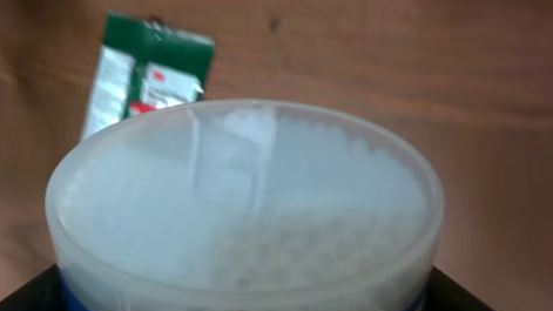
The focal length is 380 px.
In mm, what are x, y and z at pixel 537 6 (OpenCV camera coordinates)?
(209, -121, 323)

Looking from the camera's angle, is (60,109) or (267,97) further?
(60,109)

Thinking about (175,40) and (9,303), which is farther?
(175,40)

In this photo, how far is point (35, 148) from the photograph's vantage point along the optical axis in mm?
486

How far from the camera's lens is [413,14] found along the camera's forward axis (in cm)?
34.5

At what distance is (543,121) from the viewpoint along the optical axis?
13.24 inches

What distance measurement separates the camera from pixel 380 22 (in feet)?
1.157

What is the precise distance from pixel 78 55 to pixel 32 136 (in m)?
0.136

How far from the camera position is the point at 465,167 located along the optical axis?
357 mm

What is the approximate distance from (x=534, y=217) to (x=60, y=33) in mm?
540

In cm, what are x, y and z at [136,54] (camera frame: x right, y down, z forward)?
(-15.8, -11.4, 41.3)

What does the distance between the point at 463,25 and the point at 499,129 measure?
0.312 feet

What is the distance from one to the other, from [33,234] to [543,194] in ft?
1.971

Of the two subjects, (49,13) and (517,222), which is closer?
(517,222)

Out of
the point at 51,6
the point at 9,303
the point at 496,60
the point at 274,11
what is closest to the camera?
the point at 9,303

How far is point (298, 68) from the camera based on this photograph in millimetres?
379

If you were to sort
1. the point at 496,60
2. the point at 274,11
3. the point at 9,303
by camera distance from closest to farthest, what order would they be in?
the point at 9,303 < the point at 496,60 < the point at 274,11

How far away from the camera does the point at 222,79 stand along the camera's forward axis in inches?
15.77

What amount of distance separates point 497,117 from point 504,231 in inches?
4.00

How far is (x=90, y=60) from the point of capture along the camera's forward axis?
0.439 meters

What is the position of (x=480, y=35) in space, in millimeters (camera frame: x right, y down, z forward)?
(172, -102, 336)

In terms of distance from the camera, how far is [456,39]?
1.117 ft

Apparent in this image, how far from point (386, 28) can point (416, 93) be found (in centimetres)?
6.4
